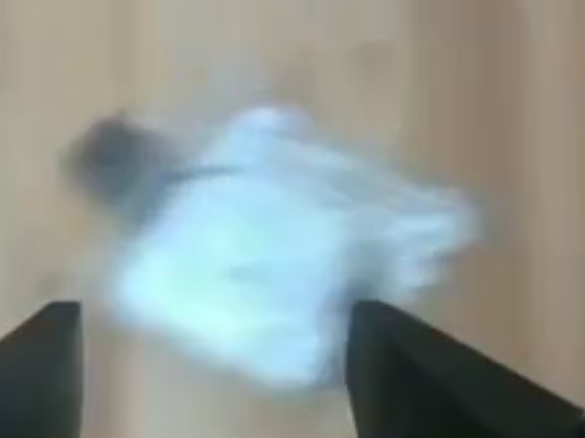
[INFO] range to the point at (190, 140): 29 cm
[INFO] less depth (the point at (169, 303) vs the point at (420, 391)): the point at (420, 391)
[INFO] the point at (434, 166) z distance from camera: 28 cm
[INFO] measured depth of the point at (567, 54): 28 cm
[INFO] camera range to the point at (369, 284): 27 cm
